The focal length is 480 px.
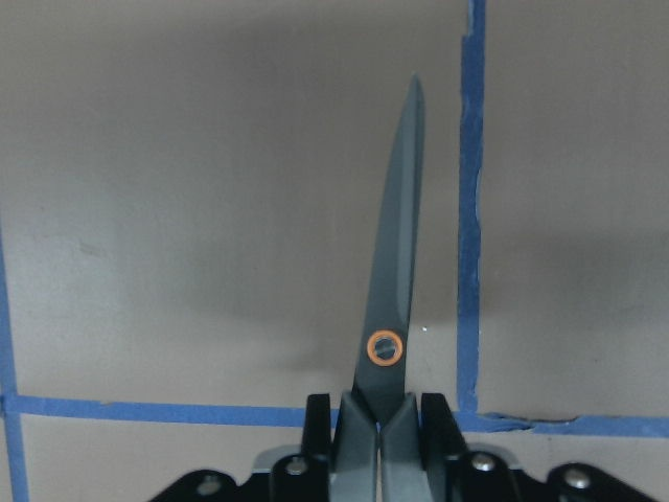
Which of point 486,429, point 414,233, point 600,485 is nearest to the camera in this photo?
point 600,485

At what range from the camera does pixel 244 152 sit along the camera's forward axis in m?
0.228

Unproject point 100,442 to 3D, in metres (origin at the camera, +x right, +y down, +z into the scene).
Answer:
(-0.125, 0.101, 0.253)

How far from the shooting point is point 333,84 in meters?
0.220

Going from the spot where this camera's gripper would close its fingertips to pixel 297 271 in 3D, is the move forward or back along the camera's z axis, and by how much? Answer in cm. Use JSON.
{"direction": "forward", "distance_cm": 7.2}

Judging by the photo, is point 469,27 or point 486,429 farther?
point 486,429

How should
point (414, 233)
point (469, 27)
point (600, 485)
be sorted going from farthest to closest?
point (469, 27), point (414, 233), point (600, 485)

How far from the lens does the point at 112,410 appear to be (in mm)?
251

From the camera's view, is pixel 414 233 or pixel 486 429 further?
pixel 486 429

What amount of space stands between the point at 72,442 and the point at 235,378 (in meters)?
0.098

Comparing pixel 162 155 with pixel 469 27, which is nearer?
pixel 469 27

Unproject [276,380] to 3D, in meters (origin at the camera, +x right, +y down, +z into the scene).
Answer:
(-0.031, 0.065, 0.240)

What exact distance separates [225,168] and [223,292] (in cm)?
6.0

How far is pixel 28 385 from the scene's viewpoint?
0.834 feet

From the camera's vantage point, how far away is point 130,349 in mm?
246

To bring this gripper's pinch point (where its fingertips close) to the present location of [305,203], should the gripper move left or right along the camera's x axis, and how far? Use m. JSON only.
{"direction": "left", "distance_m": 0.028}

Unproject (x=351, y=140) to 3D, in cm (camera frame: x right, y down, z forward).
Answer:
(0.6, -5.0, 22.3)

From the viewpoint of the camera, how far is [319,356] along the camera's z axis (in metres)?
0.236

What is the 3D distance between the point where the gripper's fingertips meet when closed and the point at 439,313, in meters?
0.081

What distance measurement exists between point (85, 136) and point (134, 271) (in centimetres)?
7.0

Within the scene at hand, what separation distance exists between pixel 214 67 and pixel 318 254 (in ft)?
0.327

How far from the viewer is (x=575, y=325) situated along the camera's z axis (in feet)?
0.731

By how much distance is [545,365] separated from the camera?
22.6cm

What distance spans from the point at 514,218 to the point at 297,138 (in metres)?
0.106

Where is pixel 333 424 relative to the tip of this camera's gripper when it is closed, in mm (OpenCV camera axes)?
(-14, 19, 55)

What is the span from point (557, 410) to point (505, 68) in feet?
0.522

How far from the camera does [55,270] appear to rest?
9.65 inches
